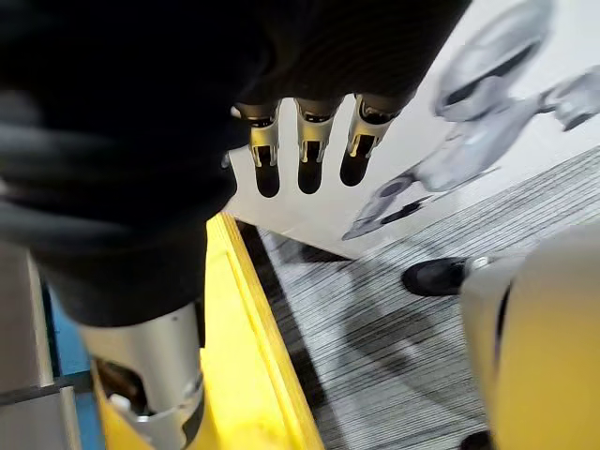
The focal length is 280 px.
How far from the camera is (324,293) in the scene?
61.7 cm

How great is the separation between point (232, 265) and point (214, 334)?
11.9cm

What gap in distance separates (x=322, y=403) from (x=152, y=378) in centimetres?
61.3

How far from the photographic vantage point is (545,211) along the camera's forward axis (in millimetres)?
457

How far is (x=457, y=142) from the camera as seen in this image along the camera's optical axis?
256 mm

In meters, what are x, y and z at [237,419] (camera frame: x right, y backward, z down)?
(-0.083, -0.435, 0.285)

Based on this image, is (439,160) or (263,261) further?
(263,261)

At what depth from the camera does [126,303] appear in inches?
2.43

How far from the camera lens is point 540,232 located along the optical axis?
1.502ft

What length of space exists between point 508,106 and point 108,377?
0.309m

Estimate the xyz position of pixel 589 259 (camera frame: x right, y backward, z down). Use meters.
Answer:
(0.135, -0.124, 0.011)

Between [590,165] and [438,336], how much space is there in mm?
362

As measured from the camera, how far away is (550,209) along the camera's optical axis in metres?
0.455

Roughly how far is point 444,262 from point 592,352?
1.322 ft

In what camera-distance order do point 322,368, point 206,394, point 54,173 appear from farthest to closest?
1. point 322,368
2. point 206,394
3. point 54,173

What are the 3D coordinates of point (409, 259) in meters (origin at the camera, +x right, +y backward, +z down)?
(0.228, -0.544, 0.046)

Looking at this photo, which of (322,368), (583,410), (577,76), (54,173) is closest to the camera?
(54,173)

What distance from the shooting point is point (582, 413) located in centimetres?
11.9

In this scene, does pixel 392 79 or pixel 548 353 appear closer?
pixel 392 79

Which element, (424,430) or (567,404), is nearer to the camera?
(567,404)

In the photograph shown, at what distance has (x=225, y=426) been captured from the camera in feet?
1.458

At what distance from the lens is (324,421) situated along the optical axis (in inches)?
23.13

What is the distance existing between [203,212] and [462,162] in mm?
327
